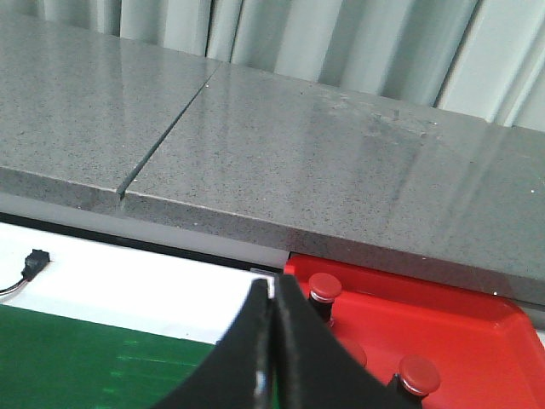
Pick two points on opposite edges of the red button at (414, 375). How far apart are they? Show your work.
Real size: about 3.5 cm
Opposite edges: (402, 380), (435, 368)
Apparent size = sqrt((435 - 402)^2 + (380 - 368)^2) = 35 px
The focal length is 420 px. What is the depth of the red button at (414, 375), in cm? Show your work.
Distance = focal length * real size / apparent size = 420 * 3.5 / 35 = 42.0 cm
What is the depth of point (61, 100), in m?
0.688
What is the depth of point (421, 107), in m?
1.067
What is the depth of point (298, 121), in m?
0.830
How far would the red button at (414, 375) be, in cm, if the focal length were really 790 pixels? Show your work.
Distance = focal length * real size / apparent size = 790 * 3.5 / 35 = 79.0 cm
